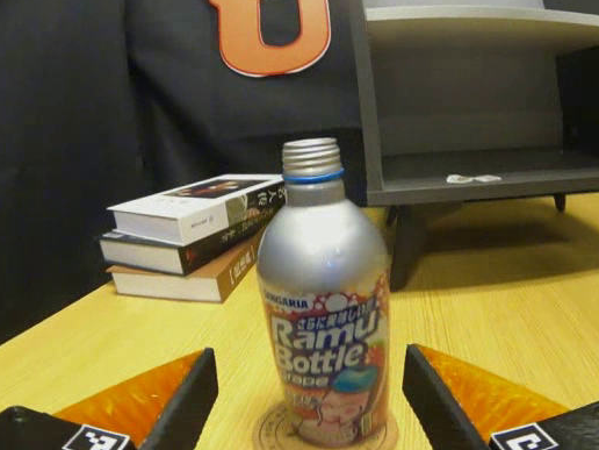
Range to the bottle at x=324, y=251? Its depth is about 15.3 cm.
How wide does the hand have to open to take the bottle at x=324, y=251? Roughly 5.8 cm.
